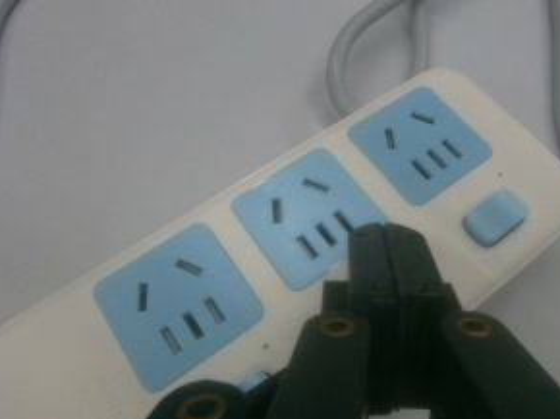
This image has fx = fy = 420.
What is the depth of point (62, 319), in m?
0.107
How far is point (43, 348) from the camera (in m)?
0.104
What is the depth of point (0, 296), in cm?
13.7
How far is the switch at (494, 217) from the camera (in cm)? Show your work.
Actual size ≈ 1.1 cm
Edges: (481, 201), (507, 232)
Apparent size = sqrt((507 - 481)^2 + (232 - 201)^2) = 40 px
Depth = focal length * actual size / apparent size = 420 * 1.1 / 40 = 11.6 cm
